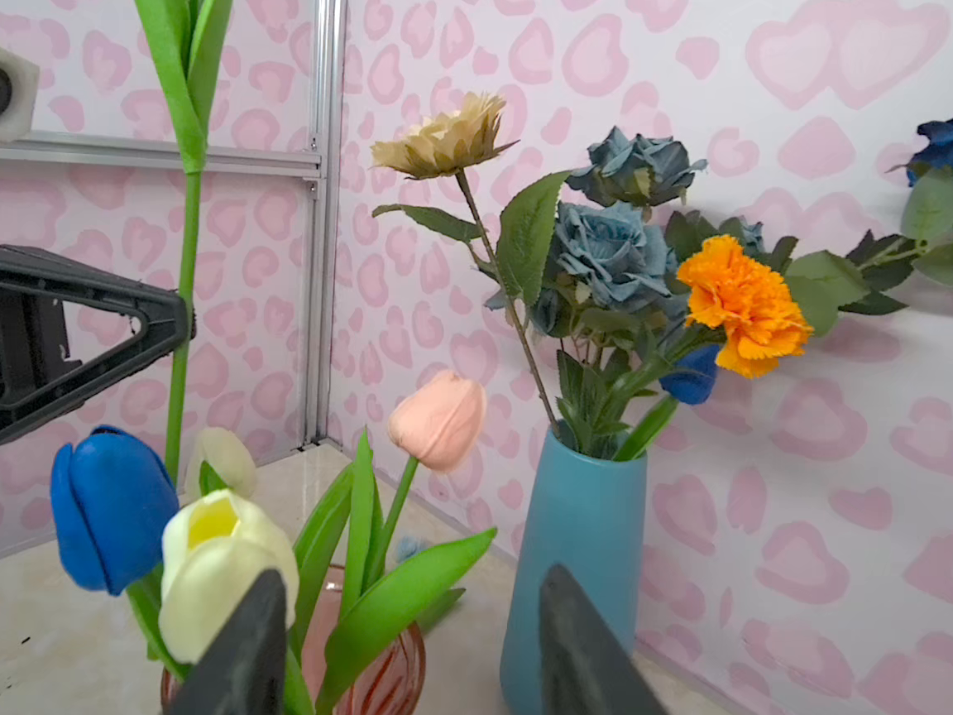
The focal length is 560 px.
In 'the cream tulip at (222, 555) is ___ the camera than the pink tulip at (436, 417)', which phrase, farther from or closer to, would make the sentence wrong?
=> farther from
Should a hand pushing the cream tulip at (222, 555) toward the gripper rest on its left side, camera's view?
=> yes
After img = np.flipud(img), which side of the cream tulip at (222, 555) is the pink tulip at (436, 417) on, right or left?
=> right
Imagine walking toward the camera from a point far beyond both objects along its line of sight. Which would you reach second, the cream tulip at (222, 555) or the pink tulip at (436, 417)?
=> the cream tulip
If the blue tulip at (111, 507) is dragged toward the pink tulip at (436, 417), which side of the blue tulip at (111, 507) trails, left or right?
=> left
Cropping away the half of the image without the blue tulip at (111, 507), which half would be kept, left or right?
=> left
